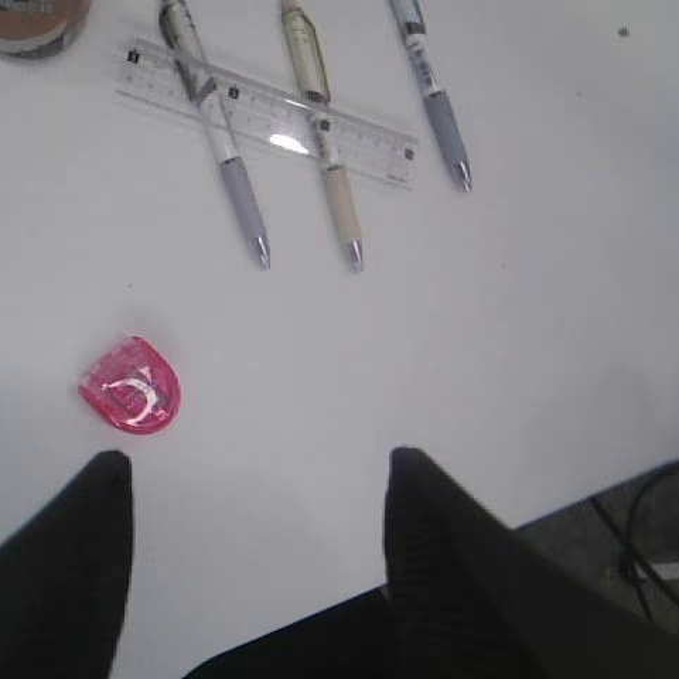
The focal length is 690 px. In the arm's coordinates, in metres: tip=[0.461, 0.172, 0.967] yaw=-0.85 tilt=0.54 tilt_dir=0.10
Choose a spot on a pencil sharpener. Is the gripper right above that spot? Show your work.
Pencil sharpener: pixel (132, 388)
Going straight down, the gripper lands at: (109, 417)
Offset right in the picture: about 0.010 m
Offset up in the picture: about 0.013 m
Picture right, in the arm's axes = (cos(yaw), sin(yaw)) = (cos(-0.85), sin(-0.85)) = (0.660, -0.751)
Picture up, in the arm's axes = (-sin(yaw), cos(yaw)) = (0.751, 0.660)
Move = offset right * picture right + offset up * picture up = 0.010 * (0.660, -0.751) + 0.013 * (0.751, 0.660) = (0.016, 0.001) m
Target = tip + move = (0.461, 0.172) + (0.016, 0.001) = (0.477, 0.173) m
Length of the move = sqrt(0.016^2 + 0.001^2) = 0.016 m
Lined up (within 0.02 m)? 0.016 < 0.02, so yes
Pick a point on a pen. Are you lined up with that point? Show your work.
Pen: pixel (177, 24)
Going straight down, the gripper lands at: (109, 417)
Offset right in the picture: about 0.030 m
Offset up in the picture: about 0.186 m
Picture right, in the arm's axes = (cos(yaw), sin(yaw)) = (cos(-0.85), sin(-0.85)) = (0.660, -0.751)
Picture up, in the arm's axes = (-sin(yaw), cos(yaw)) = (0.751, 0.660)
Move = offset right * picture right + offset up * picture up = 0.030 * (0.660, -0.751) + 0.186 * (0.751, 0.660) = (0.159, 0.100) m
Target = tip + move = (0.461, 0.172) + (0.159, 0.100) = (0.620, 0.272) m
Length of the move = sqrt(0.159^2 + 0.100^2) = 0.188 m
Lined up (within 0.02 m)? 0.188 >= 0.02, so no
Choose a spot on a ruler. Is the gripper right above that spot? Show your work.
Ruler: pixel (273, 116)
Going straight down, the gripper lands at: (109, 417)
Offset right in the picture: about 0.081 m
Offset up in the picture: about 0.148 m
Picture right, in the arm's axes = (cos(yaw), sin(yaw)) = (cos(-0.85), sin(-0.85)) = (0.660, -0.751)
Picture up, in the arm's axes = (-sin(yaw), cos(yaw)) = (0.751, 0.660)
Move = offset right * picture right + offset up * picture up = 0.081 * (0.660, -0.751) + 0.148 * (0.751, 0.660) = (0.165, 0.037) m
Target = tip + move = (0.461, 0.172) + (0.165, 0.037) = (0.626, 0.209) m
Length of the move = sqrt(0.165^2 + 0.037^2) = 0.169 m
Lined up (within 0.02 m)? 0.169 >= 0.02, so no
